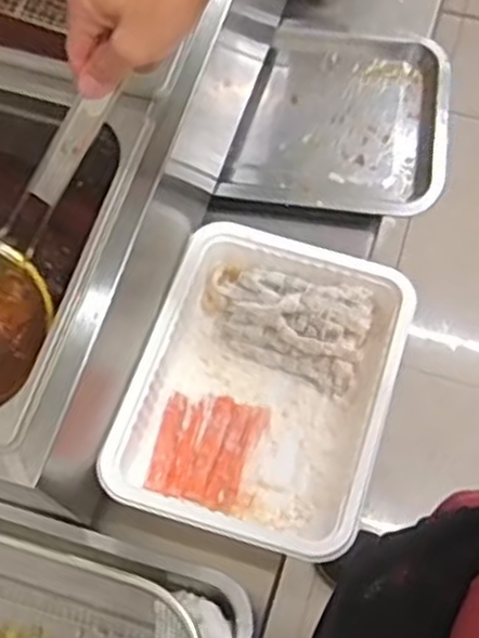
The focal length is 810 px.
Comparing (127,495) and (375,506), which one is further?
(375,506)

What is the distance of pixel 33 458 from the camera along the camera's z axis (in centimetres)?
50.2

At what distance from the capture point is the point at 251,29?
83.6 cm

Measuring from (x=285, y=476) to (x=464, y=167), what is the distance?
126.6cm

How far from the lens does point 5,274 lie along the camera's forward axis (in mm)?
622

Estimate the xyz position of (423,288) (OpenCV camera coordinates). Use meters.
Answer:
(0.385, -0.063, 1.689)

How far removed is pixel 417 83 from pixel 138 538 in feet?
1.700

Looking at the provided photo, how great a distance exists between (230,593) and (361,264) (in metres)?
0.291

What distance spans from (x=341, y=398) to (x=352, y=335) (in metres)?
0.054

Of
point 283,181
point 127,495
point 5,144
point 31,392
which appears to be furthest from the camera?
point 283,181

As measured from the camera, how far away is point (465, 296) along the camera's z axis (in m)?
1.676

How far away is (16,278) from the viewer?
0.622 meters

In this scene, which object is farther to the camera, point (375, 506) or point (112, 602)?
point (375, 506)

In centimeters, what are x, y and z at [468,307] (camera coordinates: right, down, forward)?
(48.0, -2.4, 168.3)

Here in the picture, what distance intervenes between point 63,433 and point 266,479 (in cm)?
16.5

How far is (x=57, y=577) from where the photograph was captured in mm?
631

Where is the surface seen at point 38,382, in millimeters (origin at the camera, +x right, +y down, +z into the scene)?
(-131, 42, 526)

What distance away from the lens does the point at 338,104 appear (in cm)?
81.6

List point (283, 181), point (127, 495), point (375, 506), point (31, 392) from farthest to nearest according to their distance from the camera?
point (375, 506)
point (283, 181)
point (127, 495)
point (31, 392)

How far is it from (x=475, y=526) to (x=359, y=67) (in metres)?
0.496

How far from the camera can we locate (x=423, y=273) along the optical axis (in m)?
1.703

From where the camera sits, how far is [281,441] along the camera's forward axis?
0.662 m

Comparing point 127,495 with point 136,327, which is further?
point 136,327
